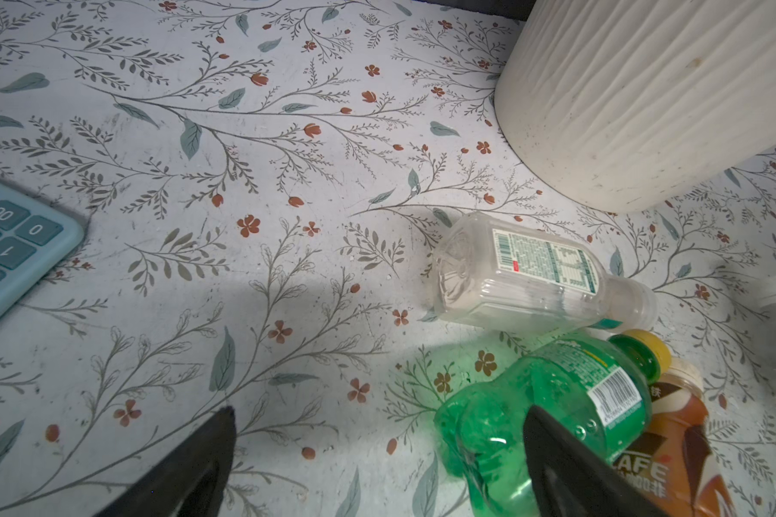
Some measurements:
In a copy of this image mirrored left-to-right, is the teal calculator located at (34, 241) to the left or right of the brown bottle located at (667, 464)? Right
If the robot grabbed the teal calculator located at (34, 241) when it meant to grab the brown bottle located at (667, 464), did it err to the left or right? Left
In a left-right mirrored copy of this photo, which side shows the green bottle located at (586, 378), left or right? Left
